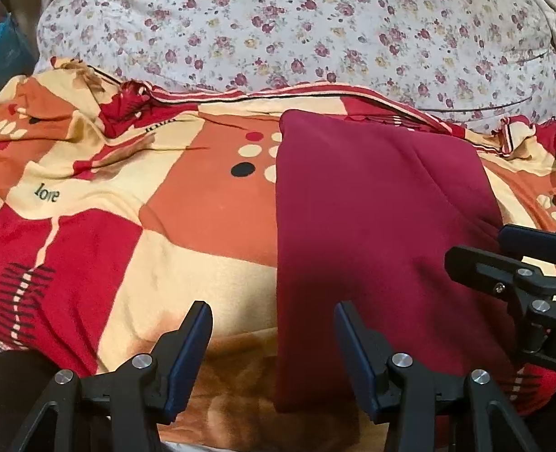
Question: Is the surface at (411, 83) more remote from the camera than the surface at (306, 417)? Yes or no?
Answer: Yes

Question: Say whether the surface at (417, 77) sits closer to the lens than the surface at (371, 383) does. Yes or no?
Answer: No

Question: How far is the surface at (199, 250) from where the picture was taken, in millimeters?
Answer: Approximately 227 mm

Question: Which is farther away in this picture, the surface at (240, 22) or the surface at (255, 179)?
Answer: The surface at (240, 22)

Question: I'm wondering how far the surface at (306, 417) is from the surface at (255, 179). Measure in millimeters.
Answer: Approximately 228 mm

